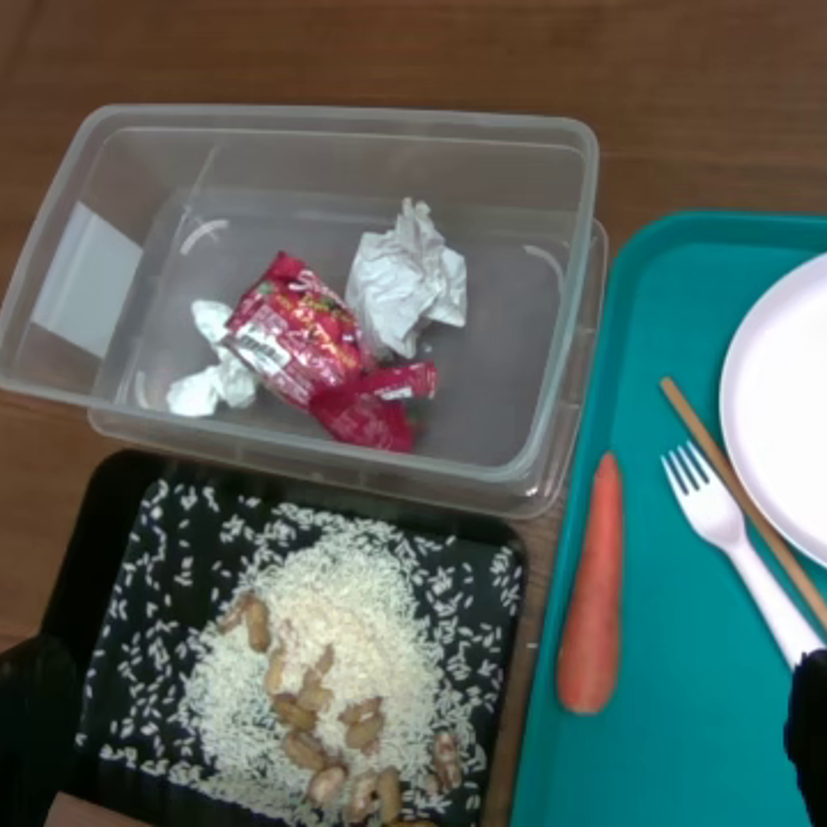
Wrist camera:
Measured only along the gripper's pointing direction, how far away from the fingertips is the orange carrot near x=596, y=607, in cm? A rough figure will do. 22
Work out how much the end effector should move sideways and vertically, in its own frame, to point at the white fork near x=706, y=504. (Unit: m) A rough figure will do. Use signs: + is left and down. (-0.14, 0.14)
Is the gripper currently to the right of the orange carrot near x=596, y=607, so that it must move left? No
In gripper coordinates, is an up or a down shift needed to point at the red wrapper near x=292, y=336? down
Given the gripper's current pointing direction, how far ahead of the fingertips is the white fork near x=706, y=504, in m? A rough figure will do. 0.25
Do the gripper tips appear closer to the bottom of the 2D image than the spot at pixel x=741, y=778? No
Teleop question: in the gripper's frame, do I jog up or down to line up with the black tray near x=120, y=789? down
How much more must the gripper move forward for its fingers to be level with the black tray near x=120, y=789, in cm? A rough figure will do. 21
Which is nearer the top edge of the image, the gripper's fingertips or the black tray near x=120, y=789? The gripper's fingertips
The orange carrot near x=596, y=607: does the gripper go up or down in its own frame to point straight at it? down
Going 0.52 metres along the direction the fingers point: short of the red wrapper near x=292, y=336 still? No
